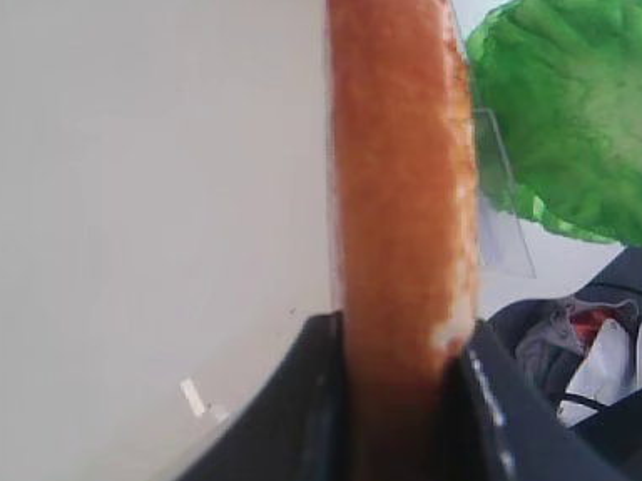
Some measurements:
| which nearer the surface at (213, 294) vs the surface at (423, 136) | The surface at (423, 136). |
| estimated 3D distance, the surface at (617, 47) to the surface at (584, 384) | 1333 mm. |
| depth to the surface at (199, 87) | 277 mm. |
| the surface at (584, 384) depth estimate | 1519 mm. |
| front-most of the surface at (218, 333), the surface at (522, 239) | The surface at (218, 333). |
